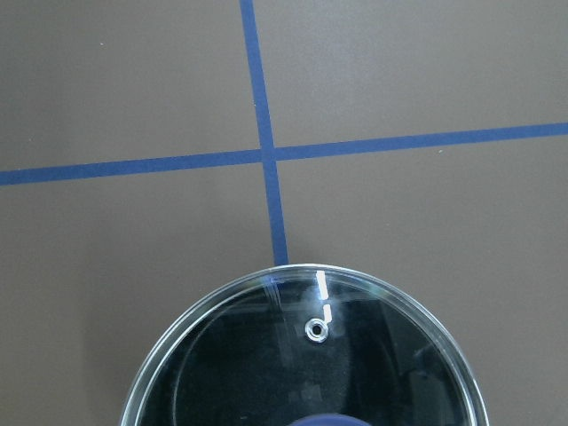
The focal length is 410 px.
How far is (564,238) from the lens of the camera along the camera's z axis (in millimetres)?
319

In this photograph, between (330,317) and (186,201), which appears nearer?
(330,317)

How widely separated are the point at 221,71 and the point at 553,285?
300mm

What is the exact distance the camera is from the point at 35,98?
29.3cm

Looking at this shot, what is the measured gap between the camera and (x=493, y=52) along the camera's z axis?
1.113 feet

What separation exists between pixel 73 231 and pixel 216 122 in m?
0.125

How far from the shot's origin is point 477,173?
12.62 inches

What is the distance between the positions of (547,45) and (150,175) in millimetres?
342

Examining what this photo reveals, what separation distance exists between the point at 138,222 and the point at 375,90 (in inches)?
8.04

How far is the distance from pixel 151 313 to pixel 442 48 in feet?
0.994

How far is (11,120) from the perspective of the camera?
0.288 metres

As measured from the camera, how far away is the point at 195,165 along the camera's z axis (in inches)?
11.71

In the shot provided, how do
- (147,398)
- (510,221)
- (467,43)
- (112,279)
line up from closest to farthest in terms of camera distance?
(147,398) < (112,279) < (510,221) < (467,43)

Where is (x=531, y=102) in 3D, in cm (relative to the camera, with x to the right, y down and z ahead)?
(20.2, -9.2, 33.6)

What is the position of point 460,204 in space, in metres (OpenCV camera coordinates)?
(0.135, -0.008, 0.315)

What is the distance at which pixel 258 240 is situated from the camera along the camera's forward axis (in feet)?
0.963

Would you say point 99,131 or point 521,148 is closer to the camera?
point 99,131

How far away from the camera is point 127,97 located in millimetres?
300

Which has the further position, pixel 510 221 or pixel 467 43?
pixel 467 43

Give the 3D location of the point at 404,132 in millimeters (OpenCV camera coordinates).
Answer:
(93, -64, 319)

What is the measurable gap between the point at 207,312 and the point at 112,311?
0.346ft

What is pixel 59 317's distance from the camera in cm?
27.1

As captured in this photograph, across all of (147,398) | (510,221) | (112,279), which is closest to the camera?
(147,398)
